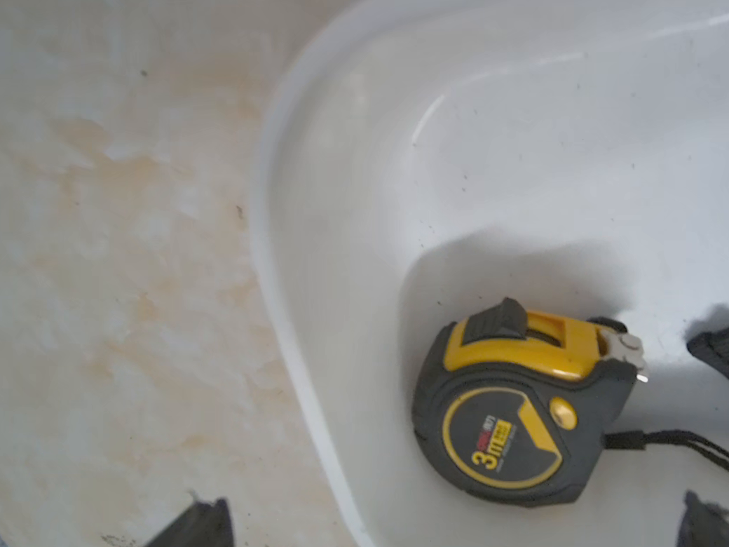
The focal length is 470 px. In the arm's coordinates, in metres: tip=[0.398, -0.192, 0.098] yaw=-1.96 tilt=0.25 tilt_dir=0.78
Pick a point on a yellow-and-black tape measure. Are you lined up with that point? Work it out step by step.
Yellow-and-black tape measure: pixel (526, 379)
Spot straight below the gripper: (469, 372)
Gap right in the picture ~ 0.017 m
Gap up in the picture ~ 0.001 m
Picture right, in the arm's axes = (cos(yaw), sin(yaw)) = (cos(-1.96), sin(-1.96)) = (-0.379, -0.925)
Picture up, in the arm's axes = (-sin(yaw), cos(yaw)) = (0.925, -0.379)
Move = gap right * picture right + gap up * picture up = 0.017 * (-0.379, -0.925) + 0.001 * (0.925, -0.379) = (-0.006, -0.016) m
Target = tip + move = (0.398, -0.192) + (-0.006, -0.016) = (0.392, -0.208) m
Distance to move = sqrt((-0.006)**2 + (-0.016)**2) = 0.017 m
Lined up (within 0.02 m)? 0.017 < 0.02, so yes
